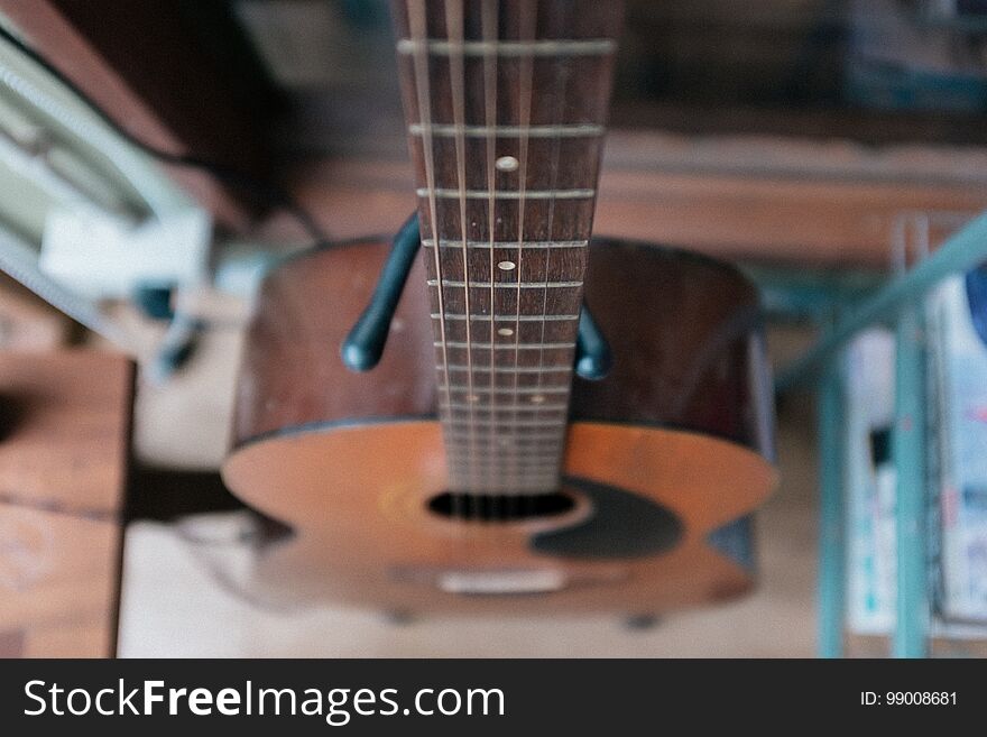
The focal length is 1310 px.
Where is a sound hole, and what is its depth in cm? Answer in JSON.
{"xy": [500, 506], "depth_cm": 84.2}
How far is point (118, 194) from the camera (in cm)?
95.9
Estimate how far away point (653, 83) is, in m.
1.001
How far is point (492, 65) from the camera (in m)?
0.518
